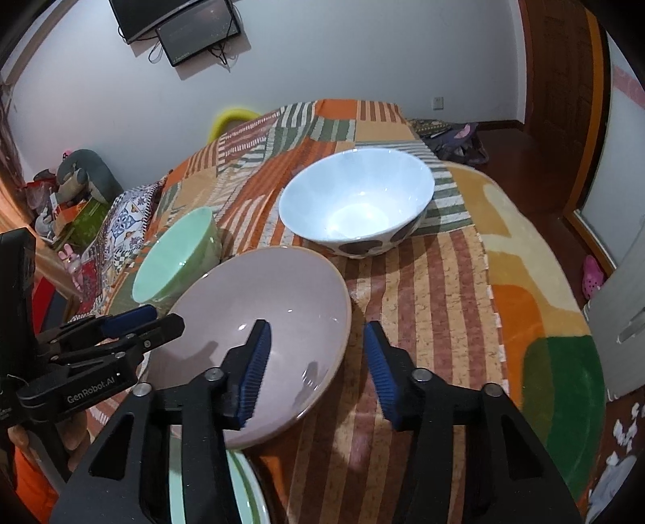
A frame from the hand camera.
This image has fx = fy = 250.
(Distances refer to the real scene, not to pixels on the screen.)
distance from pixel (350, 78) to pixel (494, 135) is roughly 114.8 centimetres
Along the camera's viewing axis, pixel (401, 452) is 11.1 centimetres out.
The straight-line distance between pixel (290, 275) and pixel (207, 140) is 141.1 centimetres.
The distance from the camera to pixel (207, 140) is 121.2 centimetres.
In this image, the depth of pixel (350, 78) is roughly 107.5 centimetres.
